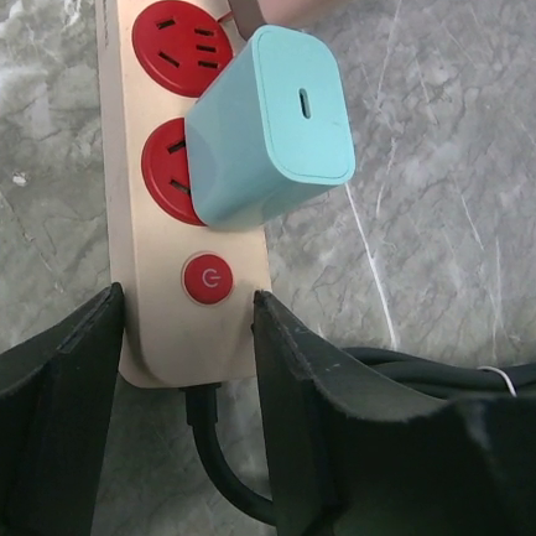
Not the length, the width: how wide is the light blue plug, in millimeters? Format: JSON
Answer: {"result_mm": 47}
Which is nearer to us in this shot, the power strip @ (182, 343) or the light blue plug? Format: JSON
Answer: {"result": "light blue plug"}
